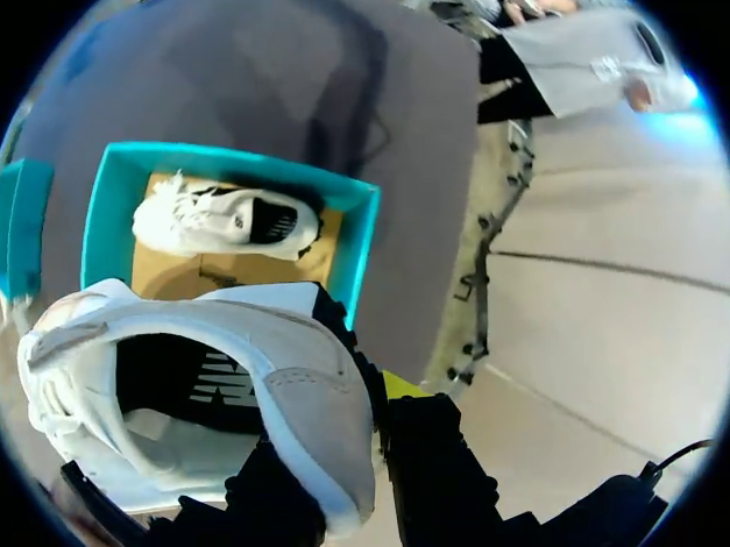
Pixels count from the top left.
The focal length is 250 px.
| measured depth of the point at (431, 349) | 47.8 cm |
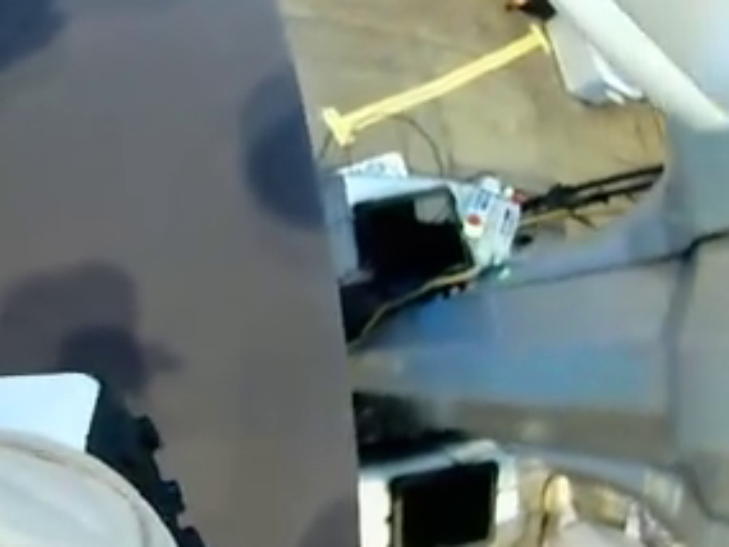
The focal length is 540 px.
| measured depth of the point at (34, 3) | 43.9 cm |
